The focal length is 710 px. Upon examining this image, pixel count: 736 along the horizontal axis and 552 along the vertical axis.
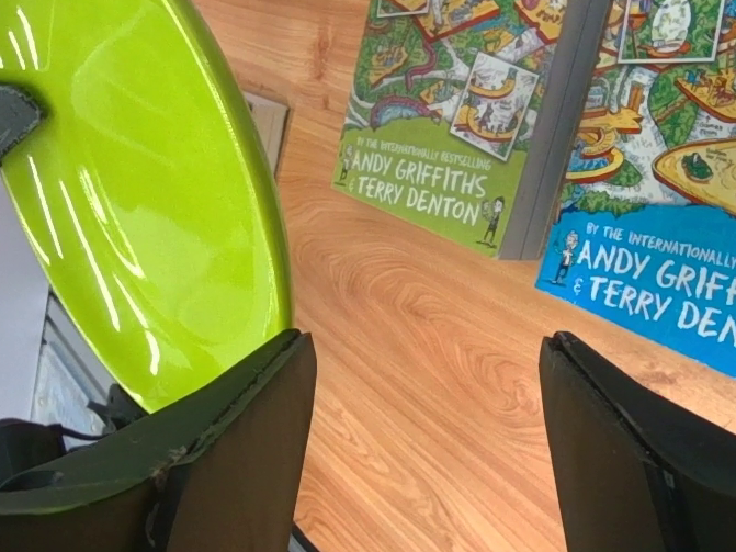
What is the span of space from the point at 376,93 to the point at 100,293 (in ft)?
0.604

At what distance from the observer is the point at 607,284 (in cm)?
26.5

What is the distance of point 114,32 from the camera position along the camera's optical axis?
0.182 m

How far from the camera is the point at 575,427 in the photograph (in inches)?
4.44

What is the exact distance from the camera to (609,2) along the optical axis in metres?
0.267

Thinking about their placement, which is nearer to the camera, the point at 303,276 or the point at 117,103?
the point at 117,103

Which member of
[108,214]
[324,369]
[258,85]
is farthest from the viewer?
[258,85]

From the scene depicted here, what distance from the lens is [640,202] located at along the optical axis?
0.254 meters

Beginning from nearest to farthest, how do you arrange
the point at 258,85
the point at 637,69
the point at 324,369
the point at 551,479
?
the point at 637,69 → the point at 551,479 → the point at 324,369 → the point at 258,85

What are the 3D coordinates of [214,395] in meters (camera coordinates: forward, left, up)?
(0.109, 0.023, -0.018)

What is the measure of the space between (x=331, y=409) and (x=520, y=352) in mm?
149

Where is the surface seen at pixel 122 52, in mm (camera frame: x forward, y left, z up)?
(185, 63, 58)

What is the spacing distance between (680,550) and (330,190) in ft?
1.249

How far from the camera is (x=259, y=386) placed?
115 mm

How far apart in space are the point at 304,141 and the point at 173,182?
0.870 ft

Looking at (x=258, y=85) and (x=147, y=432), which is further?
(x=258, y=85)

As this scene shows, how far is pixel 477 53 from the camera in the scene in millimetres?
312

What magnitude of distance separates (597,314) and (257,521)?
0.619 ft

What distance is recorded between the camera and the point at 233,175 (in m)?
0.173

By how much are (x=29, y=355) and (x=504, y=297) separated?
687 millimetres

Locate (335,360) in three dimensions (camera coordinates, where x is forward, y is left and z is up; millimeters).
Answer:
(430, 19, -51)

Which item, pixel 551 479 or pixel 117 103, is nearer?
pixel 117 103

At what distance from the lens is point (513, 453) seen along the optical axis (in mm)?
328
